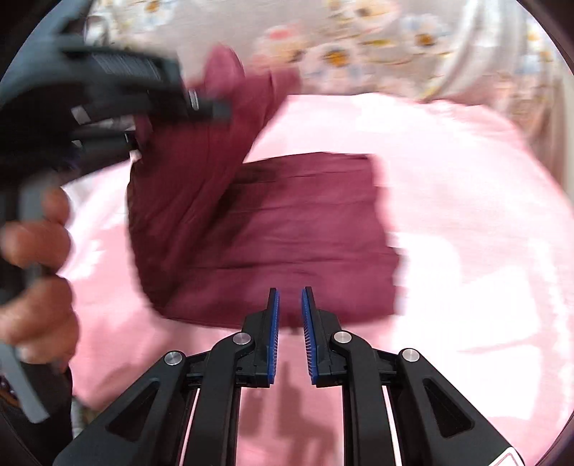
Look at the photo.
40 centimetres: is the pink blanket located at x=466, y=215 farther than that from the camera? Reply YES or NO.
NO
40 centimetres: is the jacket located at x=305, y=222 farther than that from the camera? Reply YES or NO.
NO
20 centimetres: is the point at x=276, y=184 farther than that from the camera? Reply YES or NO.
YES
